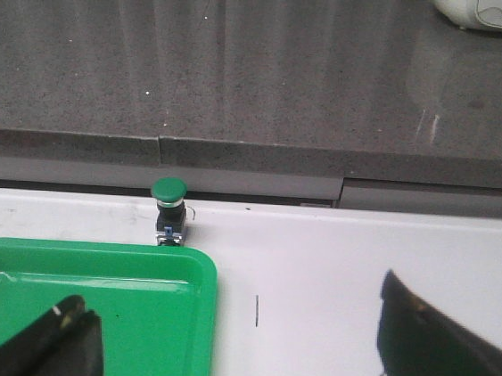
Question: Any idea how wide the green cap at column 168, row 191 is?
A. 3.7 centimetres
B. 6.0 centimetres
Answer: A.

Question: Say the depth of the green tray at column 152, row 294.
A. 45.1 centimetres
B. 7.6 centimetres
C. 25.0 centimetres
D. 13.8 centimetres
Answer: A.

